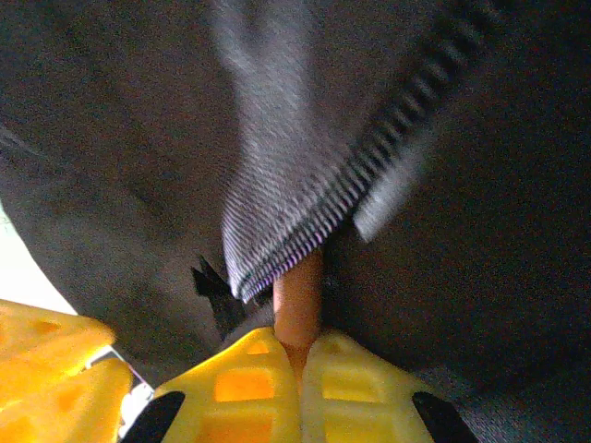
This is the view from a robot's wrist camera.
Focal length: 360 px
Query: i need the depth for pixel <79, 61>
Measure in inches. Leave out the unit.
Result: 4.0
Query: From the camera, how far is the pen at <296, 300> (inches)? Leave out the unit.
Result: 3.1
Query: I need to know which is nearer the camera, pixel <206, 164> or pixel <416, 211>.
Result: pixel <416, 211>
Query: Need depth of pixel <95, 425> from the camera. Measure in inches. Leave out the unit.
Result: 3.6
